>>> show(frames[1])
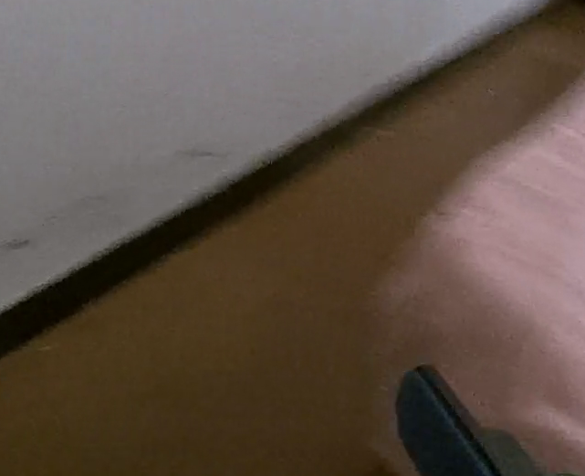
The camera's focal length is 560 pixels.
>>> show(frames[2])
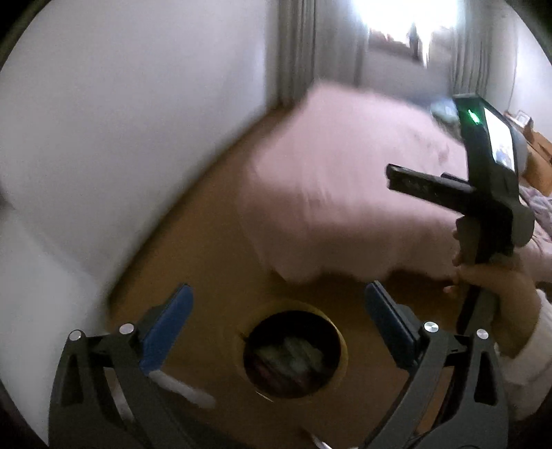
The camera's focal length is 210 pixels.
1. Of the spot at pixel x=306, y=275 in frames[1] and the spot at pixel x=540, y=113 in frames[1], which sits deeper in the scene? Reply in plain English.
The farther one is the spot at pixel x=540, y=113 in frames[1].
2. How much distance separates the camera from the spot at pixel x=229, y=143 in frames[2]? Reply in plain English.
60.6 inches, roughly.
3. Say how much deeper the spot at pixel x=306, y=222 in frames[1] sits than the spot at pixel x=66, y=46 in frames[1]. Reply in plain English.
About 17.6 inches further away.
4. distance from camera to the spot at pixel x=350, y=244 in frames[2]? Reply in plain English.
Roughly 21.7 inches.
